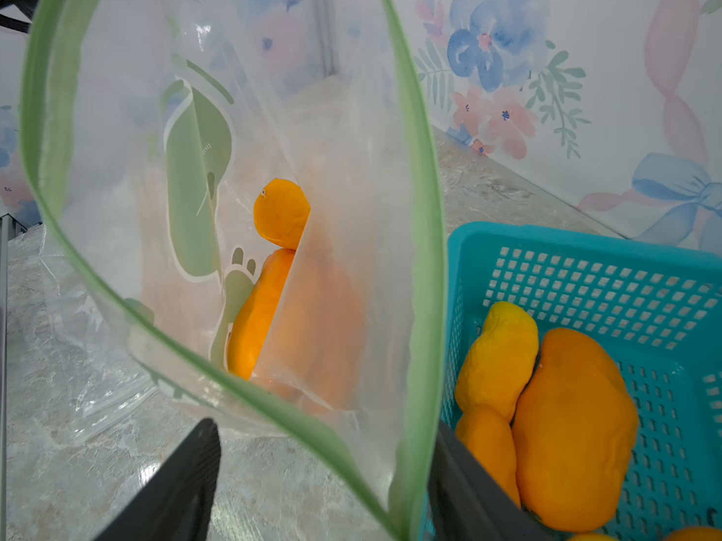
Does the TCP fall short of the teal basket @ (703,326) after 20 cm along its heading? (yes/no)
no
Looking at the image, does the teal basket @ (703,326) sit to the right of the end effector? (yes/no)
yes
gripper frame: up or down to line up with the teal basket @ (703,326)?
down
